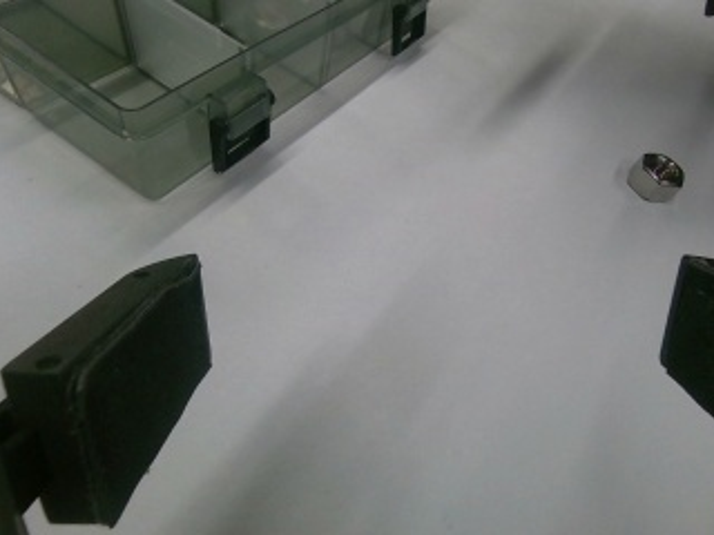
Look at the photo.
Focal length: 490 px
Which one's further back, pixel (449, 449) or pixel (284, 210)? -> I think pixel (284, 210).
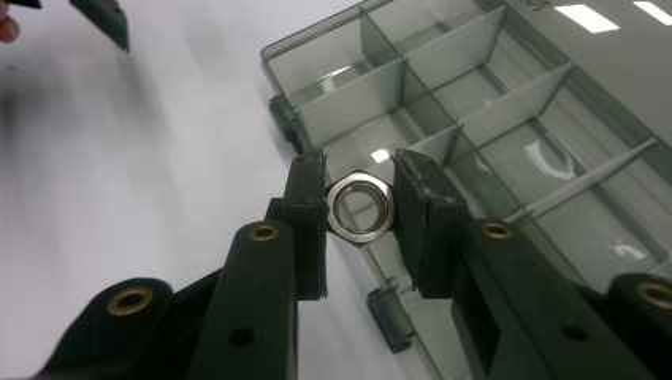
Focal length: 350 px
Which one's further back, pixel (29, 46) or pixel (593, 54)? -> I think pixel (29, 46).
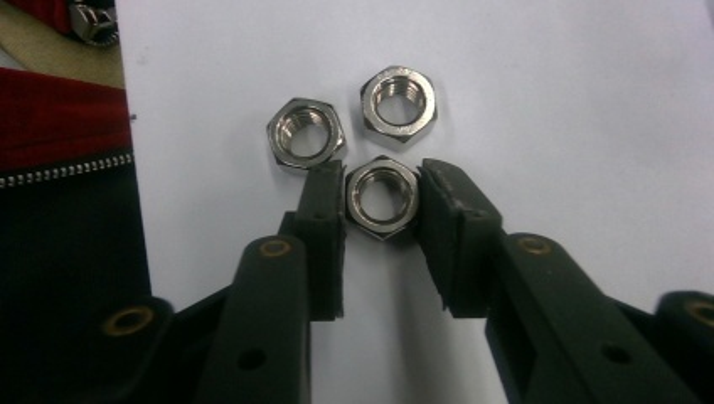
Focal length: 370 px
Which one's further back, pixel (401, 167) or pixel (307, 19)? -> I think pixel (307, 19).
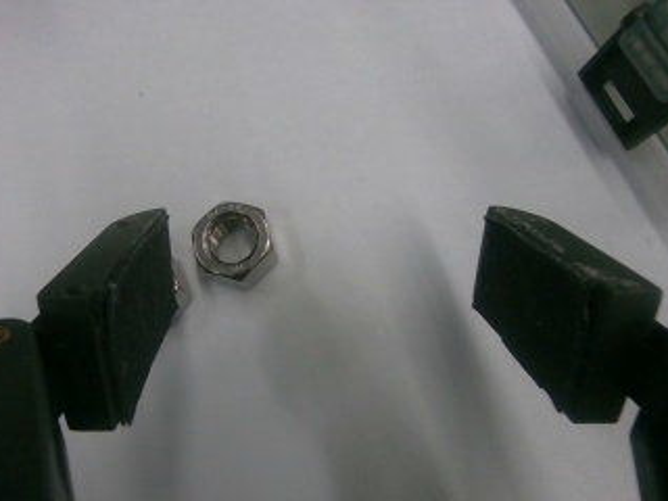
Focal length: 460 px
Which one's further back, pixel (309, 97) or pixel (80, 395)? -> I think pixel (309, 97).
